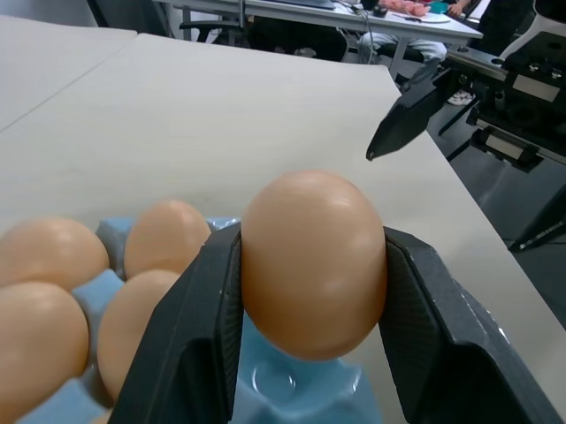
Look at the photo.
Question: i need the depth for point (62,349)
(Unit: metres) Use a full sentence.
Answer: Point (62,349) lies at roughly 0.114 metres from the camera.

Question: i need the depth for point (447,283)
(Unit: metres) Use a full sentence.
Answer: Point (447,283) lies at roughly 0.070 metres from the camera.

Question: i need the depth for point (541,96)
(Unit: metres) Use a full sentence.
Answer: Point (541,96) lies at roughly 0.170 metres from the camera.

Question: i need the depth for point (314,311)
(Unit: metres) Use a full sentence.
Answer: Point (314,311) lies at roughly 0.078 metres from the camera.

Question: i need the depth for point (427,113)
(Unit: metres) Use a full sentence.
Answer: Point (427,113) lies at roughly 0.190 metres from the camera.

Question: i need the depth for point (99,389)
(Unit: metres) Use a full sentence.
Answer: Point (99,389) lies at roughly 0.108 metres from the camera.

